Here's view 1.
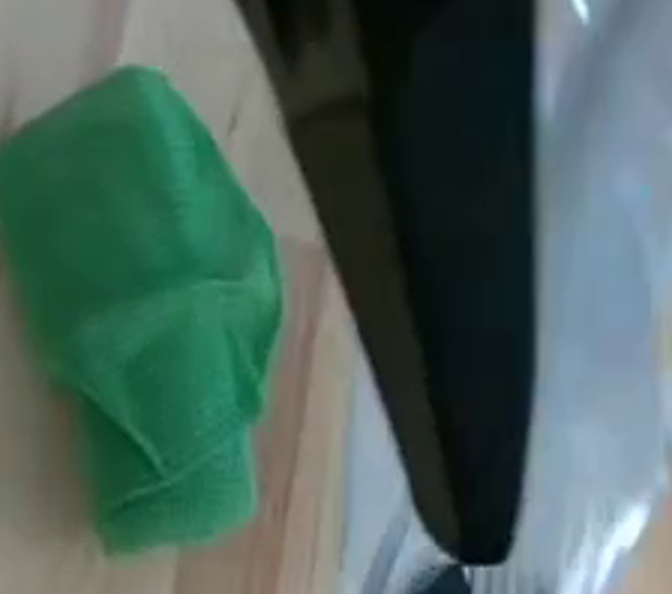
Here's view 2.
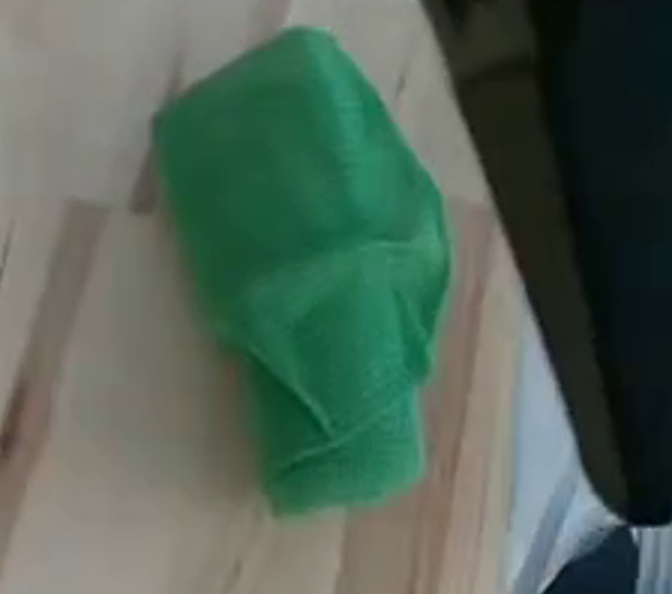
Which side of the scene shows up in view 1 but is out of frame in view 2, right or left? Right.
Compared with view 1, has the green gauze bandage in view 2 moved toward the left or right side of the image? Right.
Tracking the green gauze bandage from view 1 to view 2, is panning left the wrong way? Yes.
